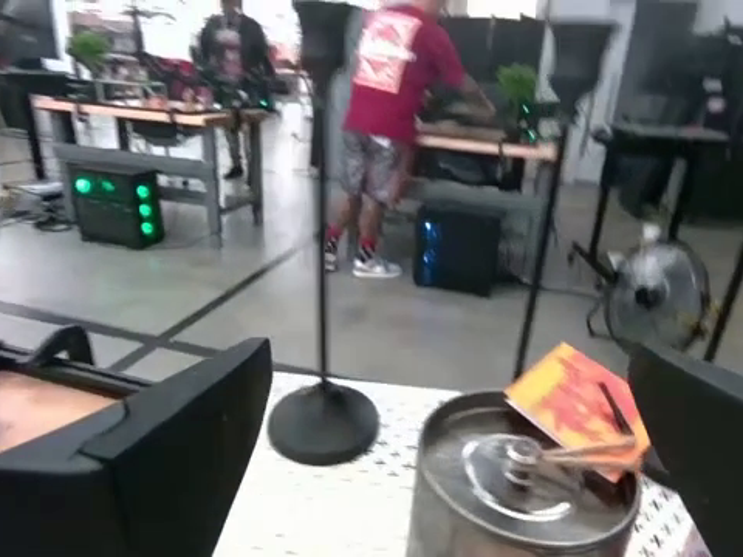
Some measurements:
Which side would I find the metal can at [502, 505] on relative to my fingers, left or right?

right

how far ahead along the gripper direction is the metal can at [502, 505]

1.0 inches

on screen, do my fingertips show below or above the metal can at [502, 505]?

above

